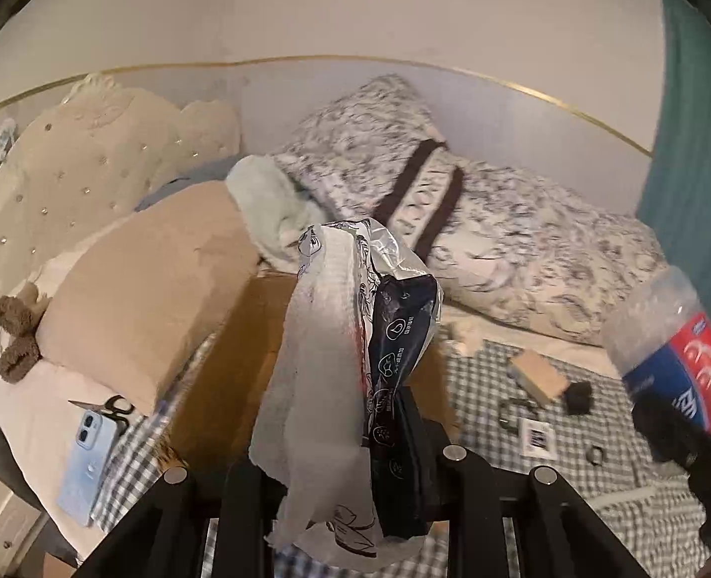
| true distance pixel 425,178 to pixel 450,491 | 58.2 cm. |
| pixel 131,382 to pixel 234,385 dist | 14.3 cm. |
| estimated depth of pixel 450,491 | 6.5 cm. |
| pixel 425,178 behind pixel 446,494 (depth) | 50.4 cm. |
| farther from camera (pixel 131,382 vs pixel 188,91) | Pixel 188,91. |
